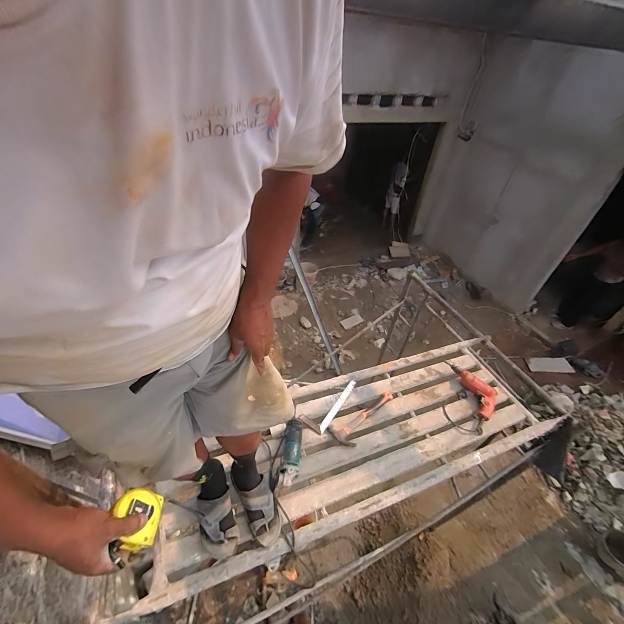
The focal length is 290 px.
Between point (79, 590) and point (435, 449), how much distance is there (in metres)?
1.759

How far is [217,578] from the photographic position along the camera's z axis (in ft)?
2.610

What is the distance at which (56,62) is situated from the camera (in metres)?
0.122

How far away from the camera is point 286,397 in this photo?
0.659m

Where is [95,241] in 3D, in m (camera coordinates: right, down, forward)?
(-0.130, -0.042, 0.172)

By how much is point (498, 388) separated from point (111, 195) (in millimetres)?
1580

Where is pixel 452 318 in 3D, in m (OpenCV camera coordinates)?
(0.845, 0.038, 1.737)

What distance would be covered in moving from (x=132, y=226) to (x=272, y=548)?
39.65 inches

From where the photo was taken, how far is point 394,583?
6.318 ft

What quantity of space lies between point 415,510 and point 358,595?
697mm

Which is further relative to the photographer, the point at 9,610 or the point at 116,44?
the point at 9,610

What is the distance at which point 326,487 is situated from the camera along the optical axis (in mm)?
992

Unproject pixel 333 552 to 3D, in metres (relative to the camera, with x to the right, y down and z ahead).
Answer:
(0.161, 1.793, 2.160)

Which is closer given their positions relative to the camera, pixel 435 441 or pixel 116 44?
pixel 116 44

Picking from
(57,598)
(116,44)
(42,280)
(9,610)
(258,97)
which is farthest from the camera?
(57,598)

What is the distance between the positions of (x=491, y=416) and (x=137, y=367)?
4.361ft

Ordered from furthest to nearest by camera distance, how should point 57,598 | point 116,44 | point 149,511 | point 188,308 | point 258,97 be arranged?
point 57,598, point 149,511, point 188,308, point 258,97, point 116,44

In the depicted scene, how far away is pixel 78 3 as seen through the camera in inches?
4.56

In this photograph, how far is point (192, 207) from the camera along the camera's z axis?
0.221 m

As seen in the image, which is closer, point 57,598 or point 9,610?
point 9,610

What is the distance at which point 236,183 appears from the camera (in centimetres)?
23.3

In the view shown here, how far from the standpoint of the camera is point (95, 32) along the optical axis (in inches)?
4.89

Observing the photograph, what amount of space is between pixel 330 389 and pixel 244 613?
1.811 meters
